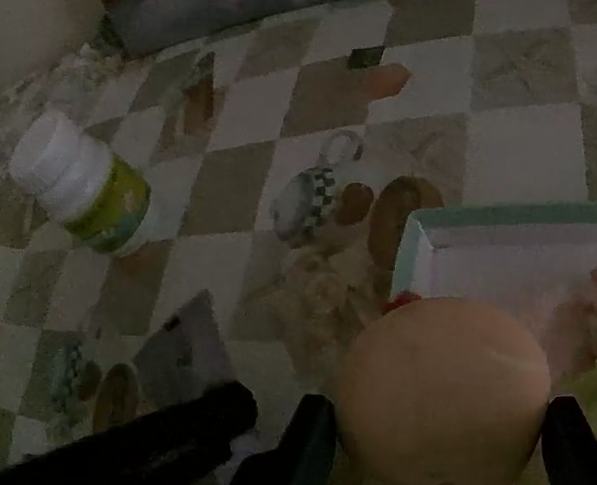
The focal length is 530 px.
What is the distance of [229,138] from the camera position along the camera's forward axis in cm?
37.9

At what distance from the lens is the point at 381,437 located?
111 mm

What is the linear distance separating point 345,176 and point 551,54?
147 mm

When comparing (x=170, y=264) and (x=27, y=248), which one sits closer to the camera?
(x=170, y=264)

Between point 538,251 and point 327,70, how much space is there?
21.1 centimetres

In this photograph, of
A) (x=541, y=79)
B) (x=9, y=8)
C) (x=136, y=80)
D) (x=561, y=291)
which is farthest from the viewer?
(x=9, y=8)

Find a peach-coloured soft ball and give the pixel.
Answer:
(446, 403)

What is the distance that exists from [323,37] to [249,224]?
16.7 centimetres

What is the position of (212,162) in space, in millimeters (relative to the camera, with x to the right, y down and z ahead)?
(-63, -57, 376)

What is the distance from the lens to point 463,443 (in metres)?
0.103

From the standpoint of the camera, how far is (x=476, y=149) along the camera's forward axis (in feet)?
0.898

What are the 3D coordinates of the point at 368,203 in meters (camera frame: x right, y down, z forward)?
(0.038, -0.022, 0.291)

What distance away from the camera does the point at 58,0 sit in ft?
2.005

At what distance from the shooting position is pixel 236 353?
285 mm

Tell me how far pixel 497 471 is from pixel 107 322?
0.992ft

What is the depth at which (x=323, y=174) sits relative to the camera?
317mm

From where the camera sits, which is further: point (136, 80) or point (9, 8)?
point (9, 8)

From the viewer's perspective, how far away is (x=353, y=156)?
31.3 centimetres
